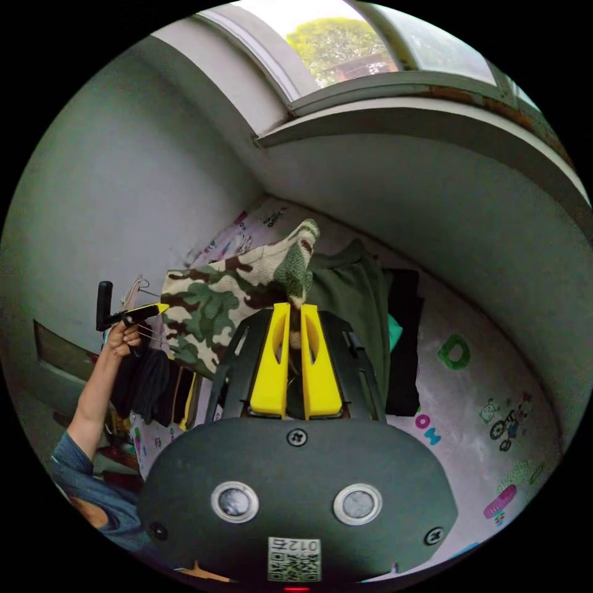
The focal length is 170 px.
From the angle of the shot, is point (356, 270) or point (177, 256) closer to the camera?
point (356, 270)

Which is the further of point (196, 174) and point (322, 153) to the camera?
point (196, 174)

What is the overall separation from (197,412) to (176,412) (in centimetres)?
11.2

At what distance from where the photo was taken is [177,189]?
0.908 meters

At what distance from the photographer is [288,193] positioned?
3.048 ft

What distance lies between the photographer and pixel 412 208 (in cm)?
34.7

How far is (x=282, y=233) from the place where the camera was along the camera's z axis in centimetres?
90.4

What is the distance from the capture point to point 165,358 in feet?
1.832

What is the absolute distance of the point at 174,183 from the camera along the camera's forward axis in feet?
2.829

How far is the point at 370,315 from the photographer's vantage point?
281 mm

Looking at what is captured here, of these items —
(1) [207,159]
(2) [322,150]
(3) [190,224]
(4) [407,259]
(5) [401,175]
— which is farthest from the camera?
(3) [190,224]

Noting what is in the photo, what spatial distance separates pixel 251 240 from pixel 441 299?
102.1cm

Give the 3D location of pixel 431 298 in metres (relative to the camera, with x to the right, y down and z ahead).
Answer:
(0.400, -0.007, 0.425)

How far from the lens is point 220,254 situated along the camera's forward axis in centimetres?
113.9

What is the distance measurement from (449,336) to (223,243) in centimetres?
138.8

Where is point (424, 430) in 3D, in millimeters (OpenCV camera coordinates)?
(321, 329, 287)

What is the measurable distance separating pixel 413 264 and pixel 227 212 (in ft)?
4.400

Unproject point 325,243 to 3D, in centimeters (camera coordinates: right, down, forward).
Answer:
(12.2, -24.9, 72.2)

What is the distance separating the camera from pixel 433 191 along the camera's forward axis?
257mm

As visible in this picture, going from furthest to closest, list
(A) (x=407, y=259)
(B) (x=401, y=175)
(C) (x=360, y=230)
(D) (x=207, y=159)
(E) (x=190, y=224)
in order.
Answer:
1. (E) (x=190, y=224)
2. (D) (x=207, y=159)
3. (C) (x=360, y=230)
4. (A) (x=407, y=259)
5. (B) (x=401, y=175)

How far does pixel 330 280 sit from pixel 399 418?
39.3 centimetres

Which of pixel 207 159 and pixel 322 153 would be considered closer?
pixel 322 153

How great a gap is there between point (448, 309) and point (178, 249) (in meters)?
1.673
